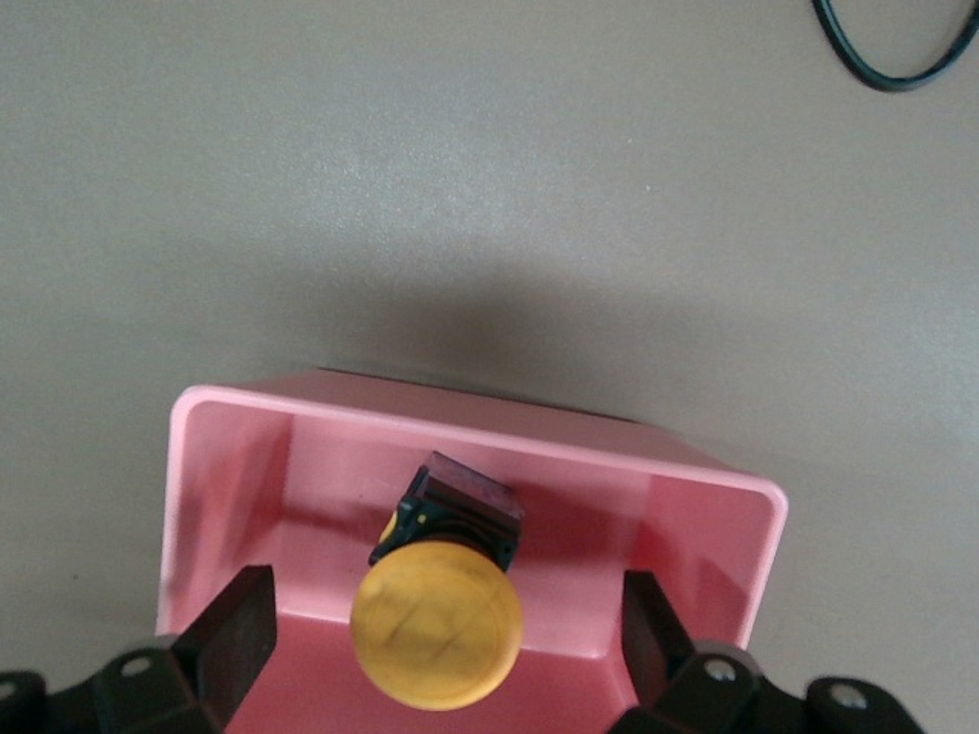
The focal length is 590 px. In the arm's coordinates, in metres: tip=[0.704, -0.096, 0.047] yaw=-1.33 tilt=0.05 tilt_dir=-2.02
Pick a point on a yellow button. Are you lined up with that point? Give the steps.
Yellow button: at (435, 621)
Going straight down, the gripper lands at: (454, 584)
Offset right in the picture ≈ -0.004 m
Offset up in the picture ≈ 0.009 m (as if seen from straight overhead; perspective puts the point's pixel below the landing spot)
Picture right, in the arm's axes = (cos(yaw), sin(yaw)) = (cos(-1.33), sin(-1.33)) = (0.238, -0.971)
Picture up, in the arm's axes = (-sin(yaw), cos(yaw)) = (0.971, 0.238)
Move = offset right × picture right + offset up × picture up = -0.004 × (0.238, -0.971) + 0.009 × (0.971, 0.238) = (0.008, 0.006) m
Goal = tip + move = (0.704, -0.096) + (0.008, 0.006) = (0.712, -0.090) m
Length of the move = √(0.008² + 0.006²) = 0.010 m
Lined up (within 0.02 m)? 0.010 < 0.02, so yes
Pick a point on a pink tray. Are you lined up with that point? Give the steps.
Pink tray: at (476, 422)
Going straight down, the gripper lands at: (454, 584)
Offset right in the picture ≈ 0.007 m
Offset up in the picture ≈ 0.048 m
Picture right, in the arm's axes = (cos(yaw), sin(yaw)) = (cos(-1.33), sin(-1.33)) = (0.238, -0.971)
Picture up, in the arm's axes = (-sin(yaw), cos(yaw)) = (0.971, 0.238)
Move = offset right × picture right + offset up × picture up = 0.007 × (0.238, -0.971) + 0.048 × (0.971, 0.238) = (0.048, 0.005) m
Goal = tip + move = (0.704, -0.096) + (0.048, 0.005) = (0.752, -0.091) m
Length of the move = √(0.048² + 0.005²) = 0.048 m
Lined up (within 0.02 m)? 0.048 ≥ 0.02, so no
